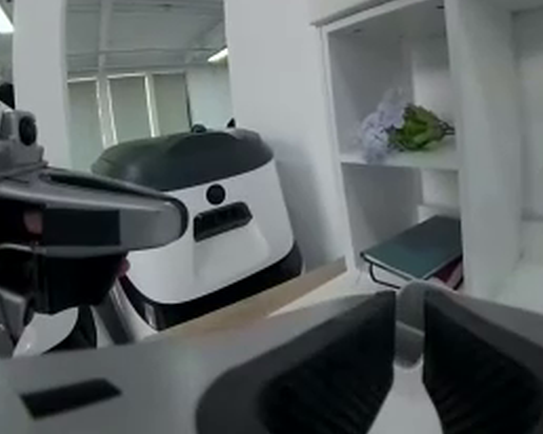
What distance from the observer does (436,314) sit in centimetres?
9.2

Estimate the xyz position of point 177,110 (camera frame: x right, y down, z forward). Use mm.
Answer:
(-2114, -2177, 7041)

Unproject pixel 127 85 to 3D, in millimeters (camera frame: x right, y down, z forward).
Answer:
(-3074, -2456, 6452)

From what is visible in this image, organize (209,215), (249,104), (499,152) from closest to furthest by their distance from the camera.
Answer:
(499,152), (209,215), (249,104)

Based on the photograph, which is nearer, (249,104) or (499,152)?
(499,152)

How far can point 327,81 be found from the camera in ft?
1.825

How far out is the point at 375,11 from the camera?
1.340 ft

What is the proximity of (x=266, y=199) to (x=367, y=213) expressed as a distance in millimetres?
422

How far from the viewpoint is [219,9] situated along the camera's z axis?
3976 millimetres

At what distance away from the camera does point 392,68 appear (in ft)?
2.013

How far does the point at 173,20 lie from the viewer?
422.2 cm

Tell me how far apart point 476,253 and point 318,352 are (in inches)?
17.08

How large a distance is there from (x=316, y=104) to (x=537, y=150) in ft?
2.362

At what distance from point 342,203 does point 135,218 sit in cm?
49.2

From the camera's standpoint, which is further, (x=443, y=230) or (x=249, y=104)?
(x=249, y=104)

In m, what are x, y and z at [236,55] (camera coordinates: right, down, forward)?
(-0.211, -0.759, 1.495)

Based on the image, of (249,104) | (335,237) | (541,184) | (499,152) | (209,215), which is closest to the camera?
(499,152)

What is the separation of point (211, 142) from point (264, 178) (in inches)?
7.56

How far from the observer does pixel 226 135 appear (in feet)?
3.126

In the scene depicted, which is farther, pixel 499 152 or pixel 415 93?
pixel 415 93

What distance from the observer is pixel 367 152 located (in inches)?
18.73

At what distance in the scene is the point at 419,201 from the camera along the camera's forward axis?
29.19 inches

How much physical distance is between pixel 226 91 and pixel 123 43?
2398 mm
